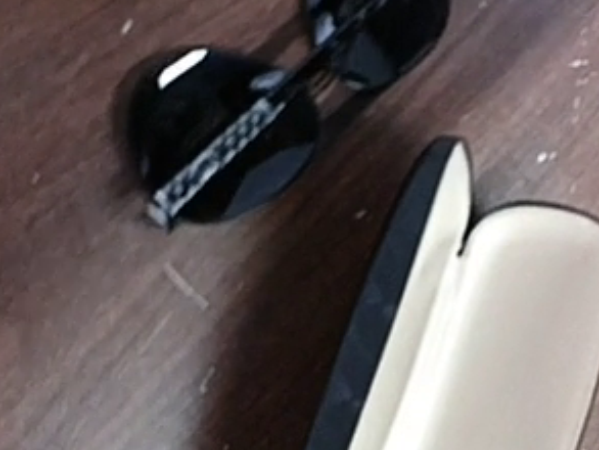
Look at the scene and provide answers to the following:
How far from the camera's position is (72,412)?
0.198 m

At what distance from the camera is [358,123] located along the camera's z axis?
9.30 inches

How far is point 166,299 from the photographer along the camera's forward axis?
21.0cm

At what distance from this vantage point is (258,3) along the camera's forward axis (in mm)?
225

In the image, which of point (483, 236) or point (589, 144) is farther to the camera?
point (589, 144)

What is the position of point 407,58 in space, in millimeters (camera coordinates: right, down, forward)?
(37, -58, 233)

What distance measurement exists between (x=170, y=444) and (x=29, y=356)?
0.169 feet

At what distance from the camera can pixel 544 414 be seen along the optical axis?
8.37 inches

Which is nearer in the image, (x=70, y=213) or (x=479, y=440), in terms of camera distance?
(x=70, y=213)

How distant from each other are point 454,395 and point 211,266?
0.326 feet

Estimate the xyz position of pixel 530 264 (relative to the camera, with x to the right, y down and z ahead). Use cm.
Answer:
(8.3, 1.5, 23.7)

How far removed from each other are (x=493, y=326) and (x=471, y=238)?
1.30 inches

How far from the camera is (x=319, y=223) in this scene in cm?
22.9

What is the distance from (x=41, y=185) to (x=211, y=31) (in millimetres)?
74

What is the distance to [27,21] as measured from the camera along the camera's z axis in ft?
0.646

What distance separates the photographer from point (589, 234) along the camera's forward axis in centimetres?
22.4

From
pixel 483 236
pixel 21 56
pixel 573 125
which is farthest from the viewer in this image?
pixel 573 125

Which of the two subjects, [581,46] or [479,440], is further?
[581,46]

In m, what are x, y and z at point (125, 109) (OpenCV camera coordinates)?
(-0.054, -0.035, 0.207)

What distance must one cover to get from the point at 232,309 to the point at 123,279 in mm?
36

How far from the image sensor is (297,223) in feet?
0.743

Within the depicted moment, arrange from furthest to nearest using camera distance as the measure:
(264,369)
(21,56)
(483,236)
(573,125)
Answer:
(573,125)
(483,236)
(264,369)
(21,56)

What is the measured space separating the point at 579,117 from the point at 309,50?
125 mm
